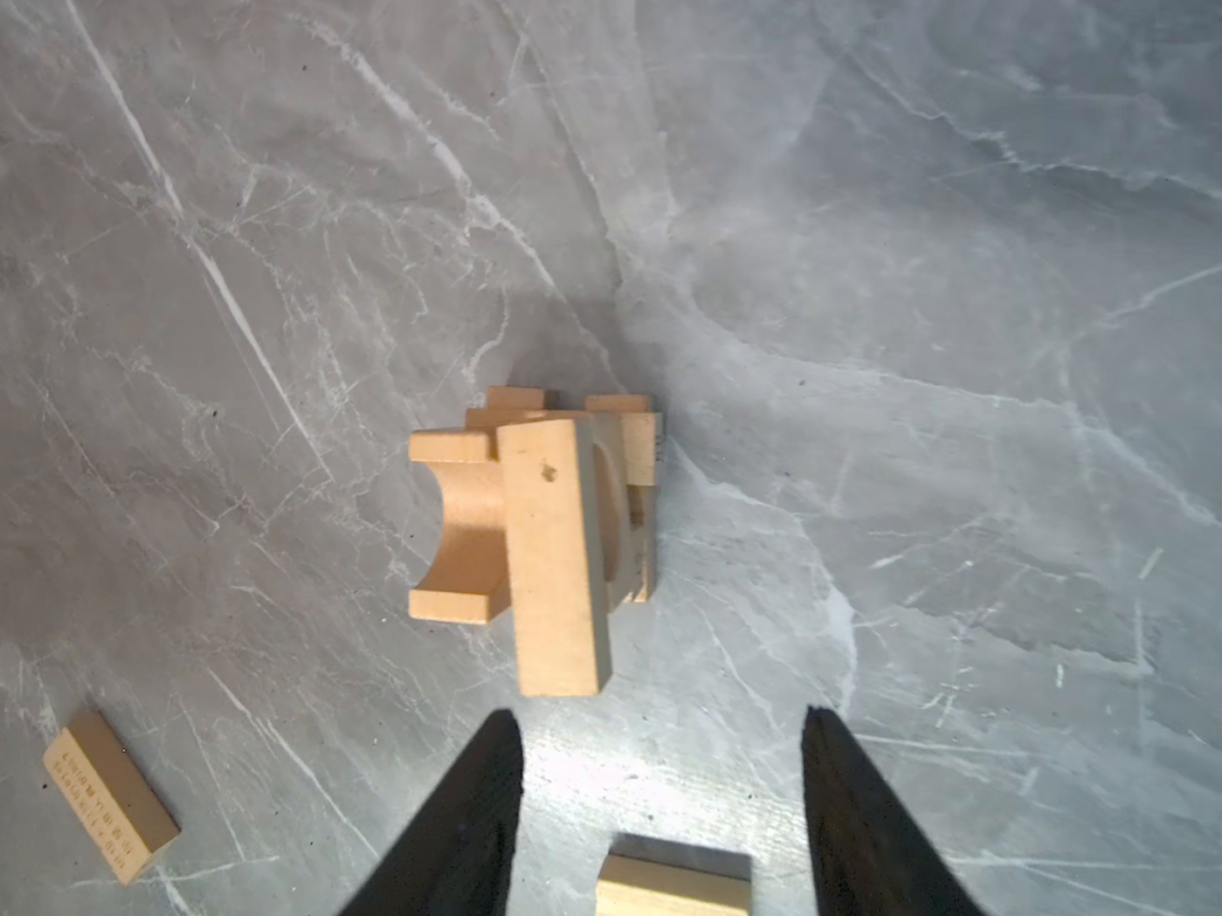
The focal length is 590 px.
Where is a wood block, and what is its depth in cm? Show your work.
Pixel: (130, 826)
Edges: (65, 729), (152, 859)
Span in the image = sqrt((152 - 65)^2 + (859 - 729)^2) = 156 px
Actual span: about 7.5 cm
Distance from the camera = focal length * actual span / span in the image = 590 * 7.5 / 156 = 28.4 cm
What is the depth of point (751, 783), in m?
0.232
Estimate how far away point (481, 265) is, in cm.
25.6
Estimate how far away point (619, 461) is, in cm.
20.3
